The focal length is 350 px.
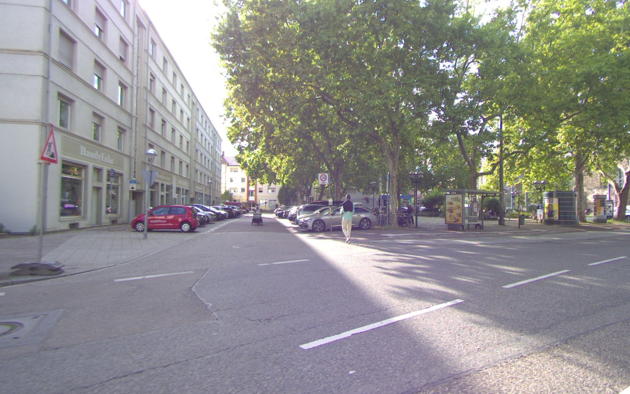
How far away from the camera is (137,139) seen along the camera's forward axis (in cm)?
2863

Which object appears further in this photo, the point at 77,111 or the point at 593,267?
the point at 77,111

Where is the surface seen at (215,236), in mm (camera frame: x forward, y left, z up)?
(15087, 4285, -1621)

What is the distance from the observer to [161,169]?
34978 millimetres

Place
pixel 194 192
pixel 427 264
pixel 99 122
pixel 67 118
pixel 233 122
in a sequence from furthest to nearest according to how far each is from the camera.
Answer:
pixel 194 192 > pixel 233 122 > pixel 99 122 > pixel 67 118 > pixel 427 264

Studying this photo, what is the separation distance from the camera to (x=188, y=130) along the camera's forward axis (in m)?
47.6

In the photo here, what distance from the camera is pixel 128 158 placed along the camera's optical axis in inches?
1027

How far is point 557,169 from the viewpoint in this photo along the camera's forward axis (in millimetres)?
45287

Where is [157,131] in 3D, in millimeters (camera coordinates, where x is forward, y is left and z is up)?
(33275, 14922, 5975)

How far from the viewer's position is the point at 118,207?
81.7 feet

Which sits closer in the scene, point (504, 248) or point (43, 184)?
point (504, 248)

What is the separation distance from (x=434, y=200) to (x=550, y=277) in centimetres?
4549

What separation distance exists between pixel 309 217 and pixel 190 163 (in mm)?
35398

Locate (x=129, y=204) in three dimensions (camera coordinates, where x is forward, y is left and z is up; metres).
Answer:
(25.52, 13.43, -0.50)

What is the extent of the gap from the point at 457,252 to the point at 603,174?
1598 inches

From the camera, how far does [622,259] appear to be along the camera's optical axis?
927cm

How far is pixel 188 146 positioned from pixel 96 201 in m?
27.0

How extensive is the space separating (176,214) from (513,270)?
1702 cm

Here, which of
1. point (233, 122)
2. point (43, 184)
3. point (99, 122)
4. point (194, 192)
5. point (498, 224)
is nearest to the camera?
point (43, 184)

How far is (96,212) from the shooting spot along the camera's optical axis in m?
21.7

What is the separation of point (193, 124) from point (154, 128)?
63.2 ft

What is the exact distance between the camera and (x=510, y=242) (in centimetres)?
1394
